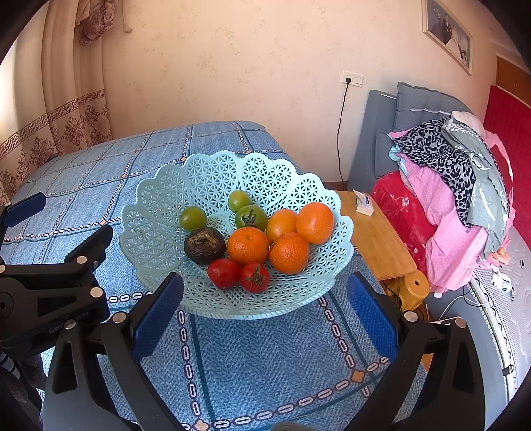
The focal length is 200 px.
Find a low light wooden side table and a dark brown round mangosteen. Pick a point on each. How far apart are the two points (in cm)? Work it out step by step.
Low light wooden side table: at (378, 239), depth ≈ 83.7 cm
Dark brown round mangosteen: at (204, 244), depth ≈ 17.9 cm
Gap across the image ≈ 59.5 cm
Depth gap = 83.7 − 17.9 = 65.8 cm
Straight-line distance = √(gap across the image² + depth gap²) = √(59.5² + 65.8²) = 88.7 cm
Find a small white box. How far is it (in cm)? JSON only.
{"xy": [363, 203], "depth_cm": 96.6}
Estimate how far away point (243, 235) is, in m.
0.18
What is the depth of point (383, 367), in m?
0.12
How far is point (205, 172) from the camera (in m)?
0.25
